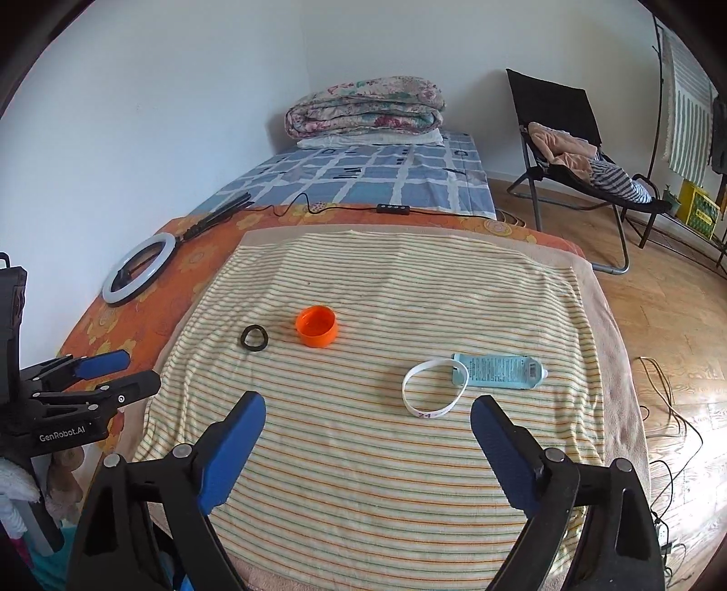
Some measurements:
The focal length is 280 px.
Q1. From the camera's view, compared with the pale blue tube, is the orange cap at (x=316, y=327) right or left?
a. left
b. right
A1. a

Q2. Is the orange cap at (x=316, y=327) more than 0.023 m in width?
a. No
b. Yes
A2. b

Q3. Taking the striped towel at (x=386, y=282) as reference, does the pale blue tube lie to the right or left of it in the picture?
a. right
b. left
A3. a

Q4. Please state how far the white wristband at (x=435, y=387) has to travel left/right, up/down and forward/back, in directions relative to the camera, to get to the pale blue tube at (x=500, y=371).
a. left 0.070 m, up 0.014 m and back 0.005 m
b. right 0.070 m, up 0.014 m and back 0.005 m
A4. b

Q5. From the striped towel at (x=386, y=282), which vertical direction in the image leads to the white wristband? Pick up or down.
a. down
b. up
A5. a

